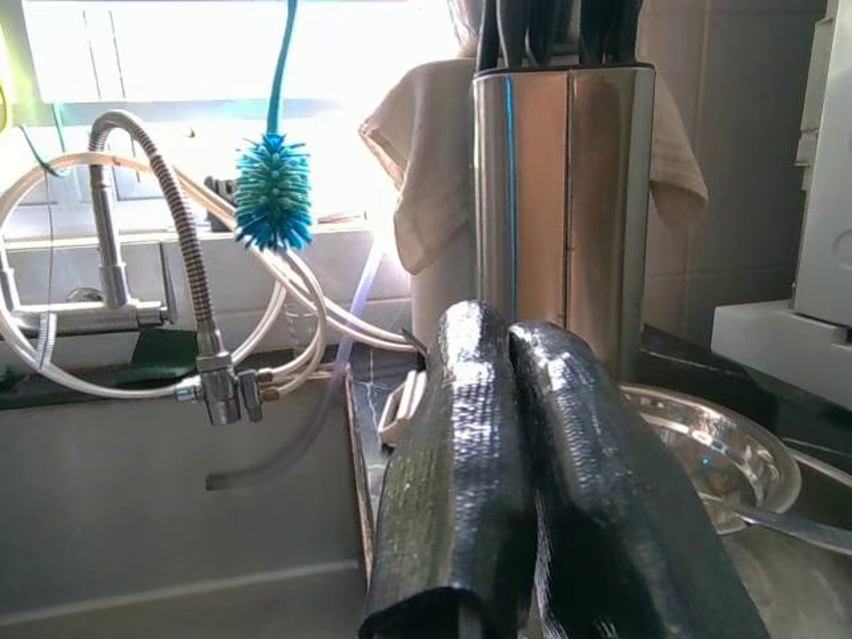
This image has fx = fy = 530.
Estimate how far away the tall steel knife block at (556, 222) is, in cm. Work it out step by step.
Physical size: about 10.7 cm
Edge pixels: (475, 222), (646, 222)
Size in pixels = 646 - 475 = 171 px
Distance from the camera = focal length * physical size / size in pixels = 530 * 10.7 / 171 = 33.2 cm
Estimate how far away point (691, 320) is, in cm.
64.8
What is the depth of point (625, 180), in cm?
32.3
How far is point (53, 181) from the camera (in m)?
0.51
